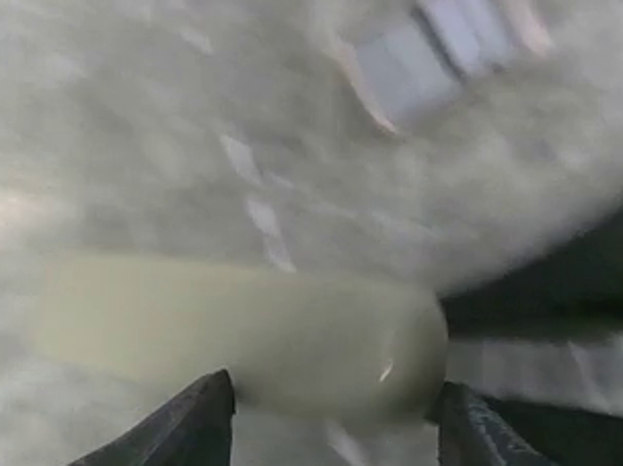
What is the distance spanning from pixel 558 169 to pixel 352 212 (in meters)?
0.070

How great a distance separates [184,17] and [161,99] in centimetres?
2.4

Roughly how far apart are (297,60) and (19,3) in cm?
7.6

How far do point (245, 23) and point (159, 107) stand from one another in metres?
0.035

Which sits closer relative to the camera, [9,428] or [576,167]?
[9,428]

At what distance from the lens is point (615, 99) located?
0.854 feet

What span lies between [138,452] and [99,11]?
0.158 m

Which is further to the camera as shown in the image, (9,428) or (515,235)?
(515,235)

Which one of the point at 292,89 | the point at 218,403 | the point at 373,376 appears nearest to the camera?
the point at 218,403

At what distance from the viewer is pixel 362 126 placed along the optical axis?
0.797 ft

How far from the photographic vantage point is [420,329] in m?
0.170

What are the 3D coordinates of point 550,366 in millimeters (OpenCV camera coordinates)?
(76, 42, 249)

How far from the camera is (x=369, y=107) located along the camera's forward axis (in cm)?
23.7

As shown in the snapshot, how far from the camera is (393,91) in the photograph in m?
0.237

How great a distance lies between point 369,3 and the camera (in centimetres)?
24.6

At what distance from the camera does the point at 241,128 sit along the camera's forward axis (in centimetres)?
23.6

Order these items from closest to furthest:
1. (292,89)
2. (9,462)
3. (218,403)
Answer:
(218,403), (9,462), (292,89)

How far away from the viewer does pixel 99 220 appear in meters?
0.226

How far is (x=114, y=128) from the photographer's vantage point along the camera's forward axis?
22.9 centimetres

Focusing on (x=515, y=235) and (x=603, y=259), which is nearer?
(x=603, y=259)

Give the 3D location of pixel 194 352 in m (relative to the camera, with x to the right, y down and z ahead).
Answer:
(-0.026, 0.027, 0.182)

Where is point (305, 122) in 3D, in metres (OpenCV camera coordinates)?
(-0.001, -0.032, 0.240)

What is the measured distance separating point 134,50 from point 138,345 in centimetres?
8.9
